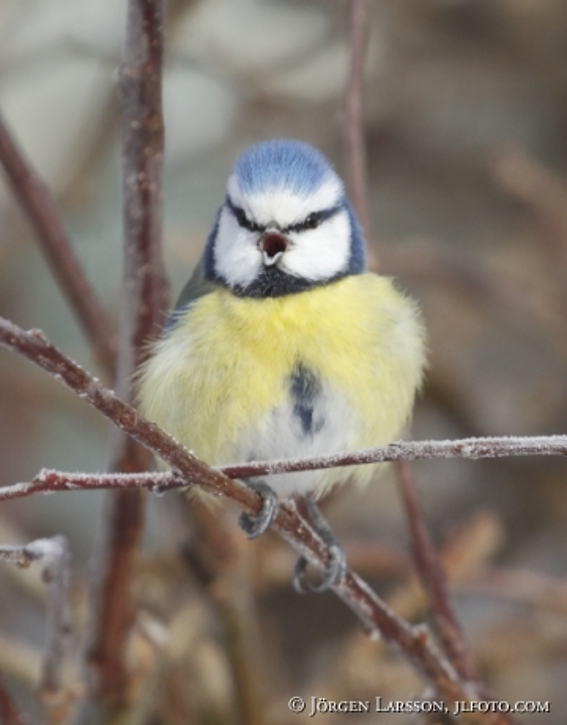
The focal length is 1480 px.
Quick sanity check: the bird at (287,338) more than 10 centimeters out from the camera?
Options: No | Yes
Yes
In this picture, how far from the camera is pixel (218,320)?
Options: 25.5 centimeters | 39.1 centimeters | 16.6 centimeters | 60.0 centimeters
25.5 centimeters
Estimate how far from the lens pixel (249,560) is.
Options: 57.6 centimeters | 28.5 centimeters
28.5 centimeters
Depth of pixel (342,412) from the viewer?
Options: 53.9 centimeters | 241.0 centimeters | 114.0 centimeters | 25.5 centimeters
25.5 centimeters
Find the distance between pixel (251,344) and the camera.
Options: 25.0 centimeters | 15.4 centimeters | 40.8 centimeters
25.0 centimeters
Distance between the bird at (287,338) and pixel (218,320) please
1.3 centimeters.
